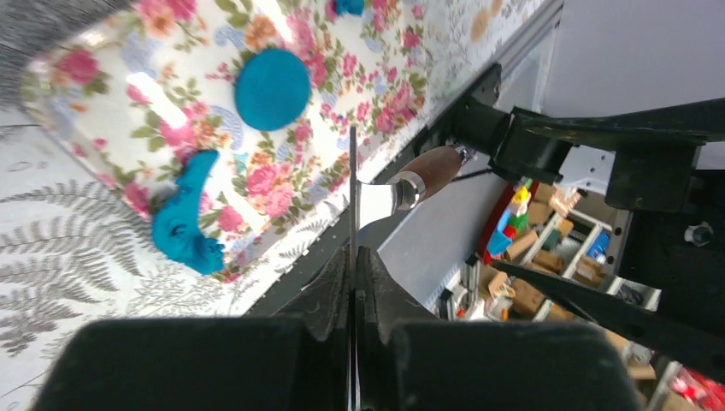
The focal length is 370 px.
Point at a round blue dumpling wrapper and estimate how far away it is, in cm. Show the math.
Position in the image: (273, 90)
Endpoints: (253, 57), (291, 122)
Size in pixels = √((291 - 253)² + (122 - 57)²) = 75 px
True size ≈ 5.8 cm
Depth = focal length · true size / size in pixels = 370 · 5.8 / 75 = 28.6 cm
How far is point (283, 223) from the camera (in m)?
0.350
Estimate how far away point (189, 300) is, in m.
0.318
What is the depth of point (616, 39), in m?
0.608
